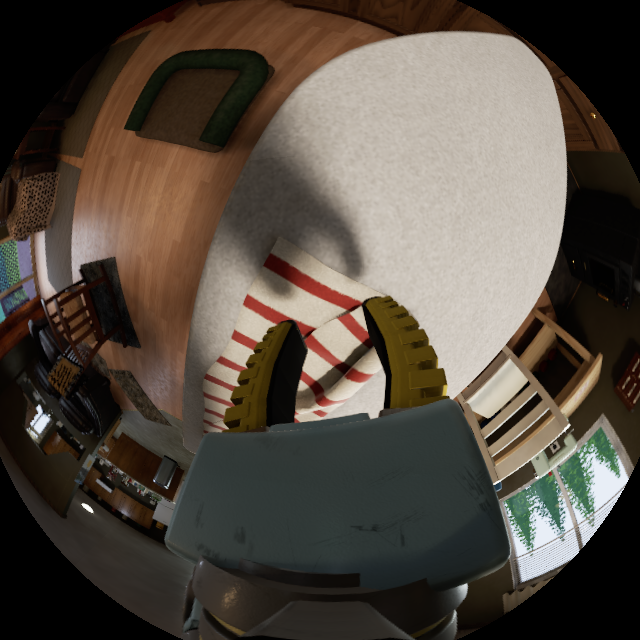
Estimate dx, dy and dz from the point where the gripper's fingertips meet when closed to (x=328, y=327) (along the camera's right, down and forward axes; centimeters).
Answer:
(-0.1, 0.0, 6.4)

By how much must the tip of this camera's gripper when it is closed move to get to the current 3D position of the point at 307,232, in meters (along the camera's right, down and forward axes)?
(-0.019, -0.080, 0.025)

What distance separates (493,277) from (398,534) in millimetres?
243

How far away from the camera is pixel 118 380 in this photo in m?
1.754

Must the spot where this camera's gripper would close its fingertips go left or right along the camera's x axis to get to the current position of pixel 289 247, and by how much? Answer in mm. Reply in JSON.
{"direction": "left", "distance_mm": 35}

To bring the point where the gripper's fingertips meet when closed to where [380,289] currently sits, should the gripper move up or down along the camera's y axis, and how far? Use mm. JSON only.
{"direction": "up", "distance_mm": 35}

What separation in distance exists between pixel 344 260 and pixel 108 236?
1.927m

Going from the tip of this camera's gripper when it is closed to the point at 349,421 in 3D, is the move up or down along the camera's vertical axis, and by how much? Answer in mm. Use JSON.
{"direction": "down", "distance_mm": 21}

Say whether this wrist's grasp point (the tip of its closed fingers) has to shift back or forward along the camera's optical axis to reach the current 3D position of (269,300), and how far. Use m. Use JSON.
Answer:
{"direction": "forward", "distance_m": 0.054}

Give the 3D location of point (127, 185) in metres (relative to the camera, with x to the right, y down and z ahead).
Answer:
(-1.312, -0.916, 0.775)

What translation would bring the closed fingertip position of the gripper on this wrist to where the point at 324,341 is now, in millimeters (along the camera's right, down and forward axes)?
(-4, 14, 70)

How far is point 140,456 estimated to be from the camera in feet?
9.149

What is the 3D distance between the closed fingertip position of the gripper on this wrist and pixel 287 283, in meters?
0.072

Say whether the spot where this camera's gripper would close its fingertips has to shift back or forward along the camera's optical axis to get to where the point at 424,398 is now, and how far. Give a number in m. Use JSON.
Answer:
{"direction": "back", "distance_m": 0.084}

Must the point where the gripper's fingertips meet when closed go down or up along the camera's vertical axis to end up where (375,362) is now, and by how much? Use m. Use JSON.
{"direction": "down", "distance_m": 0.034}

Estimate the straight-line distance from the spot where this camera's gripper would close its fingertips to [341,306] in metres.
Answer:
0.058

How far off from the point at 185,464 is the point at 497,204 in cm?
508.1

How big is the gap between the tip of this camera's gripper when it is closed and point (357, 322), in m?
0.064

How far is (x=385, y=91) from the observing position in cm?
9.5

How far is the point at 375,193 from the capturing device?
146mm
